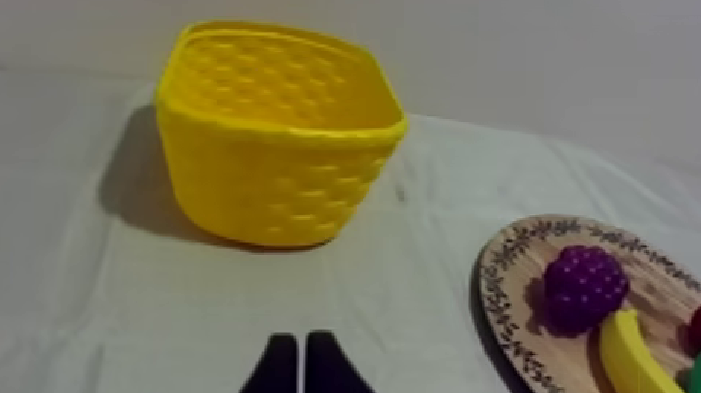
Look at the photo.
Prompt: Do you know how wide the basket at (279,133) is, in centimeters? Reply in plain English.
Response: The estimated width of the basket at (279,133) is 17.4 cm.

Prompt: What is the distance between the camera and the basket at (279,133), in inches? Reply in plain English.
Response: The basket at (279,133) appears at a camera distance of 14.8 in.

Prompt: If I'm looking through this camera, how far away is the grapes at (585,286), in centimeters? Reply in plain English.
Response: Along the camera's viewing axis, the grapes at (585,286) is 40.4 cm out.

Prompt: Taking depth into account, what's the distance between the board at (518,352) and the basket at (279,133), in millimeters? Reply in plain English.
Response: The segment joining the board at (518,352) and the basket at (279,133) has a length of 236 mm.

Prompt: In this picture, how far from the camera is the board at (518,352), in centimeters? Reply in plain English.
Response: The camera sees the board at (518,352) at a depth of 38.7 cm.

